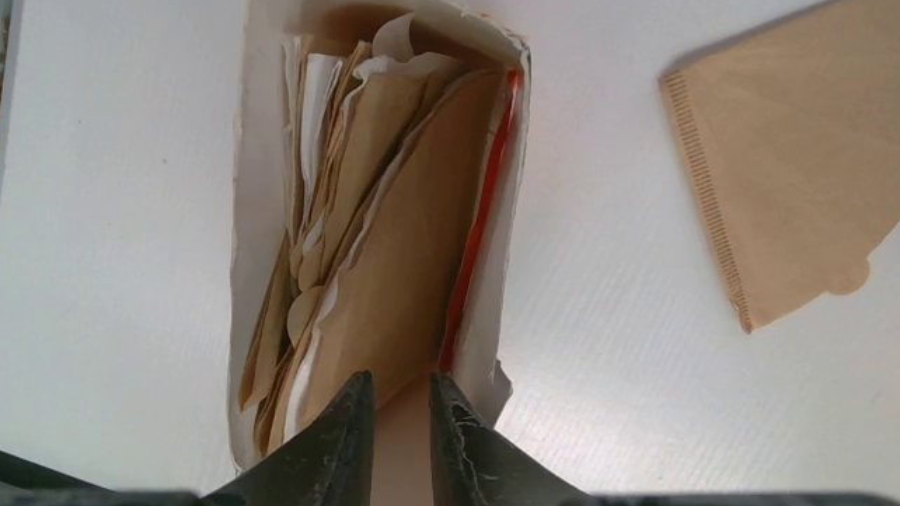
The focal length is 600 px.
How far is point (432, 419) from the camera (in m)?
0.12
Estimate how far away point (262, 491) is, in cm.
7.7
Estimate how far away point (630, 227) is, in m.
0.25
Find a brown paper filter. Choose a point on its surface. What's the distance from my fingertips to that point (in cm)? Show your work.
Where the fingertips would meet: at (400, 384), depth ~ 14.9 cm
Brown paper filter: at (817, 112), depth ~ 22.6 cm
Forward = object depth - fingertip depth = 22.6 - 14.9 = 7.7 cm
Right of the fingertips ~ 15.7 cm
Down from the fingertips ~ -9.3 cm
Distance = sqrt(forward**2 + right**2 + down**2) = sqrt(7.7**2 + 15.7**2 + (-9.3)**2) = 19.8 cm
